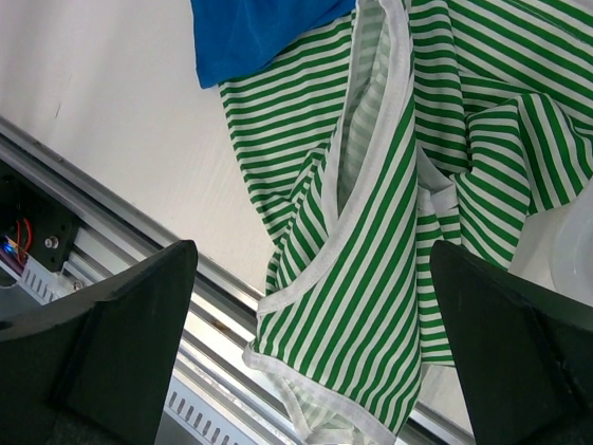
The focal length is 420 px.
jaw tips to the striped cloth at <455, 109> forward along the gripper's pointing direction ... 14.0 cm
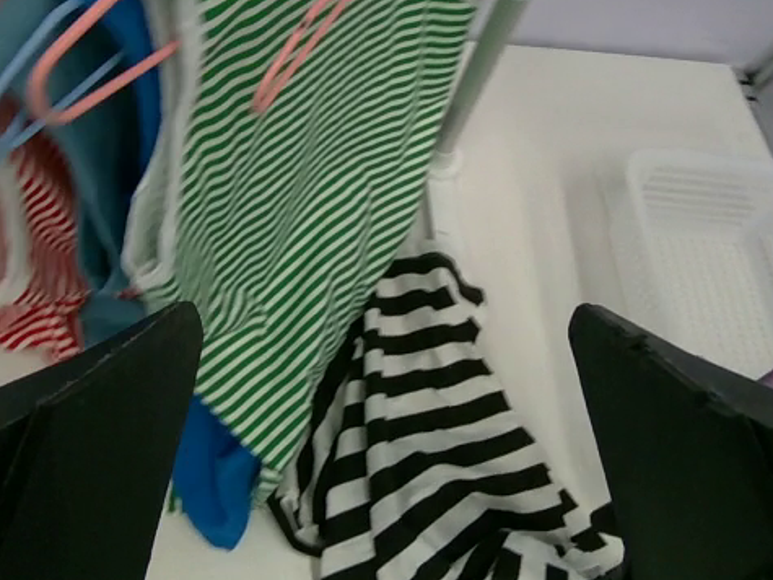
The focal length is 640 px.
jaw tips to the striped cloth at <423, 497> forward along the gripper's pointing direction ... 8.9 cm
